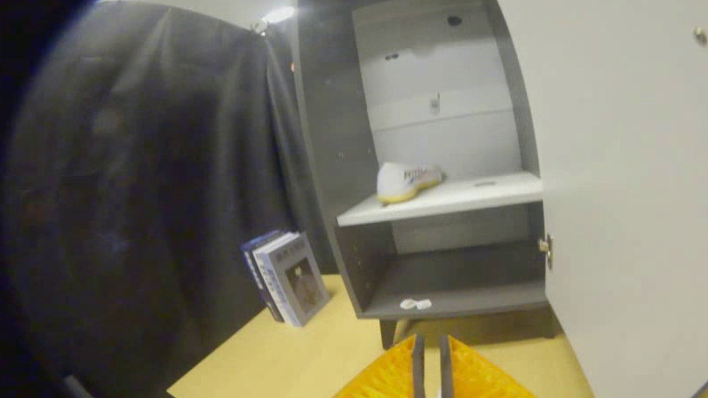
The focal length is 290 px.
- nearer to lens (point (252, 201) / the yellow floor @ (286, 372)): the yellow floor @ (286, 372)
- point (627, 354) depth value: 11.7 cm
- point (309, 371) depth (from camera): 52.1 cm
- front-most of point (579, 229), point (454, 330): point (579, 229)
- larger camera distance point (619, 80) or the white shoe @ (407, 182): the white shoe @ (407, 182)
